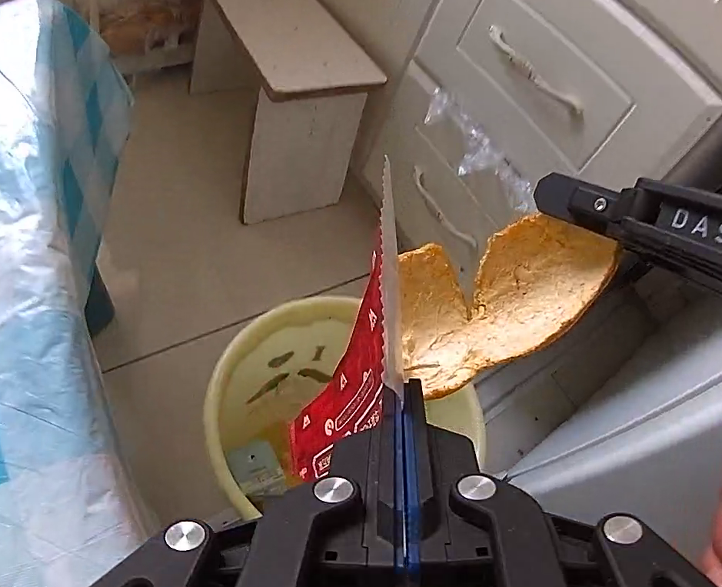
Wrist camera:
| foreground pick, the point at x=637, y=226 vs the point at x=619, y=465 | The point at x=637, y=226 |
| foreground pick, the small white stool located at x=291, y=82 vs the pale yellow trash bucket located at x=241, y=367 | The pale yellow trash bucket |
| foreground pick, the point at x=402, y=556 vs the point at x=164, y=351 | The point at x=402, y=556 |
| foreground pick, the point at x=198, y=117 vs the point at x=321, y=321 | The point at x=321, y=321 |
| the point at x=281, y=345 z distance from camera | 41cm |
